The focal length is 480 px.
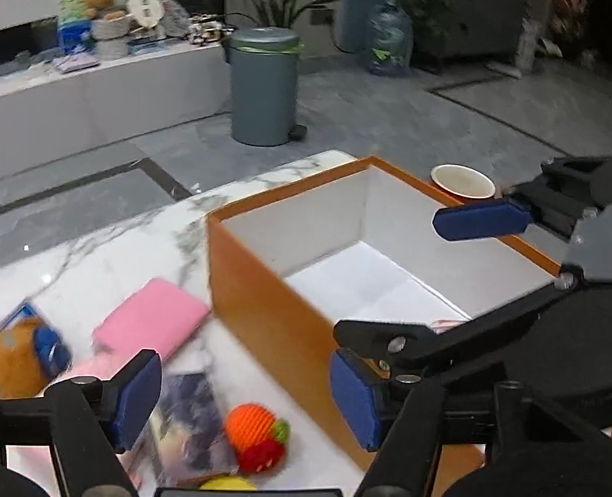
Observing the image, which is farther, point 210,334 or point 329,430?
point 210,334

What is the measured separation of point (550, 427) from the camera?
3.06 inches

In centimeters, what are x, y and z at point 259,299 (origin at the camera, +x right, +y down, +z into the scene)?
(-3.7, 4.1, 37.7)

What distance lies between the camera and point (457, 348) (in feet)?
0.486

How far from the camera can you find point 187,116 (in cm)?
181.5

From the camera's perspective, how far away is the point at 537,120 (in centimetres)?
225.4

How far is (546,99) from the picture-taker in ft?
8.486

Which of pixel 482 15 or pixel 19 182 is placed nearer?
pixel 19 182

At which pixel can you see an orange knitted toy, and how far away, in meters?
[252, 431], 0.329 meters

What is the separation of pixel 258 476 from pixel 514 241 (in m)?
0.303

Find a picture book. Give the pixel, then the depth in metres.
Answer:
(189, 424), 0.324 metres

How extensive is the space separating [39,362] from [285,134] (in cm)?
146.7

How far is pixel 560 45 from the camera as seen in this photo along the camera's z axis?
3919 millimetres

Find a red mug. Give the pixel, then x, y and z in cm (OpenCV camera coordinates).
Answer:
(463, 183), at (19.9, -8.1, 57.3)

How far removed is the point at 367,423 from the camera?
109mm

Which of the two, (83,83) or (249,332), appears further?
(83,83)

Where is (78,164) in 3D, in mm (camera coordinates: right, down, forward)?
(-789, -296, 1512)

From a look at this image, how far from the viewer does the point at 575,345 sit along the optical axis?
11.9 cm

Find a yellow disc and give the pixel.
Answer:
(228, 484)

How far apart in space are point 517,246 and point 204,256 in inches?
13.44

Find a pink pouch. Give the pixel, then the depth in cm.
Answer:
[152, 316], 42.7 cm

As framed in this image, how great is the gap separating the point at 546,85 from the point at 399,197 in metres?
3.070
